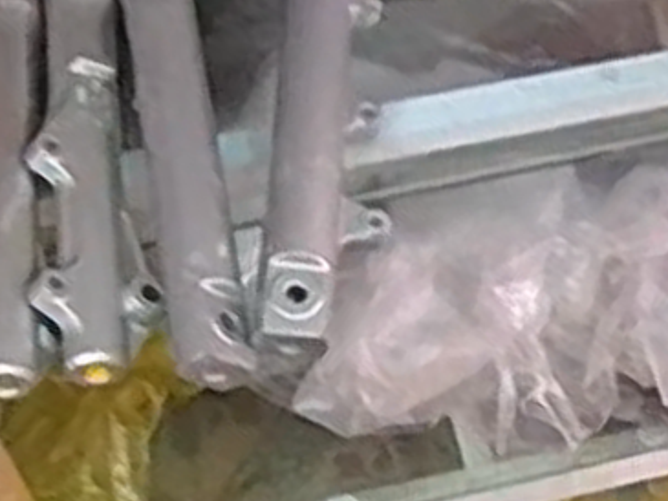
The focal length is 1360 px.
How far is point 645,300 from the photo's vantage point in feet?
3.097

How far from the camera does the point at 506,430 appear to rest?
93.8 centimetres

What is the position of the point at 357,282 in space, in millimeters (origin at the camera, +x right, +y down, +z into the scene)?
(17, 22, 919)

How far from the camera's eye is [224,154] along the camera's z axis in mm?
837

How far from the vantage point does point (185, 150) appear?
0.815m

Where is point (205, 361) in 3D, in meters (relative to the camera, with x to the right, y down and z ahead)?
(-0.067, 0.059, 0.726)

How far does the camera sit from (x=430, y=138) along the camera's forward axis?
0.849 meters

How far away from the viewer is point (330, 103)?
82.0 centimetres

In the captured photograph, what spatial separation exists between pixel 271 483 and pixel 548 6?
1.597 feet

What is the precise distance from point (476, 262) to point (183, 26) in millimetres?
246

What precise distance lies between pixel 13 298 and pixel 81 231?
0.053 meters

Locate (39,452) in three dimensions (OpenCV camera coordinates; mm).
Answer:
(-233, 163, 1101)

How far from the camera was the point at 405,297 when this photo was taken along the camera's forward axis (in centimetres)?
91.3

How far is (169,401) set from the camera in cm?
108.2

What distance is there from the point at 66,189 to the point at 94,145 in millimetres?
39

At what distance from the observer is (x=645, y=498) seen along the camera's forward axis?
1.188m
